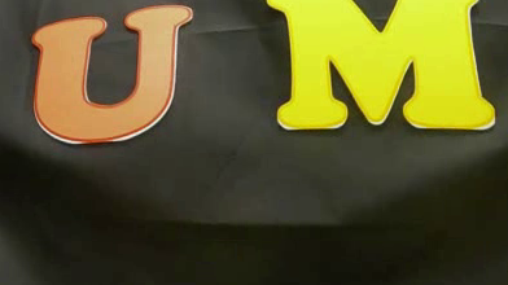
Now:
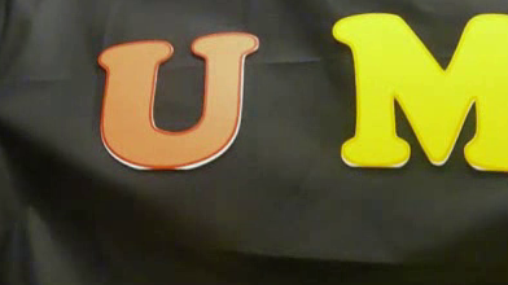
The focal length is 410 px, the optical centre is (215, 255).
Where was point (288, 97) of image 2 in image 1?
[223, 66]
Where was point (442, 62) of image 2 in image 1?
[378, 25]
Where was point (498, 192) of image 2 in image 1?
[439, 149]
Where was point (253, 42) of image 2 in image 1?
[187, 13]
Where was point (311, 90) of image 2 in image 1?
[247, 57]
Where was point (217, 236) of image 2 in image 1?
[153, 207]
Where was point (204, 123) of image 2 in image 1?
[137, 95]
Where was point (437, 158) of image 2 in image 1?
[375, 118]
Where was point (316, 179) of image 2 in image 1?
[253, 144]
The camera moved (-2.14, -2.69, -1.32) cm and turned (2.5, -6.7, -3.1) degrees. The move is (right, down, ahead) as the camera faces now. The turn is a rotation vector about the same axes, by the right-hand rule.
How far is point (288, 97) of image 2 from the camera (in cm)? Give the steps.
Same point in image 1: (223, 66)
Lens distortion: too large to triangulate
Estimated depth ≈ 61.9 cm
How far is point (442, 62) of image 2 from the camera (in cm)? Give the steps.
Same point in image 1: (378, 25)
Lens distortion: too large to triangulate
Estimated depth ≈ 49.9 cm
